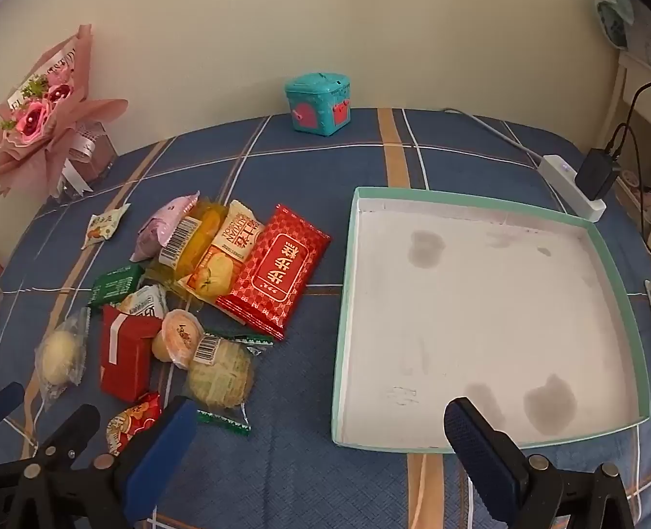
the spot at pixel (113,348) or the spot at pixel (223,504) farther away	spot at pixel (113,348)
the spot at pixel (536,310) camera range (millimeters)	219
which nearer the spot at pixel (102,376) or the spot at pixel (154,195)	spot at pixel (102,376)
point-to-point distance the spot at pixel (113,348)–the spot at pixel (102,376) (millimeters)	30
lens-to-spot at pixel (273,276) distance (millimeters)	242
